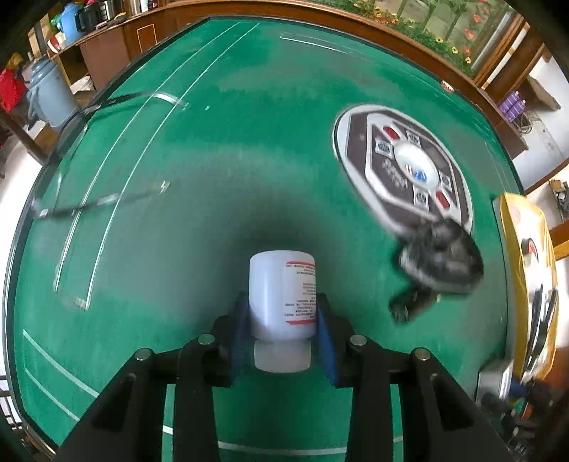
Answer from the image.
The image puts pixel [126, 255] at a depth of 0.124m.
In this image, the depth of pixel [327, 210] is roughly 0.157m.
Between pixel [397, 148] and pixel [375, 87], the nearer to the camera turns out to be pixel [397, 148].
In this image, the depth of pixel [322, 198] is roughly 0.160m.
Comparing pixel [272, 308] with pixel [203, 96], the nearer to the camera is pixel [272, 308].
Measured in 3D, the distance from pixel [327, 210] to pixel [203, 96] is 0.175m.
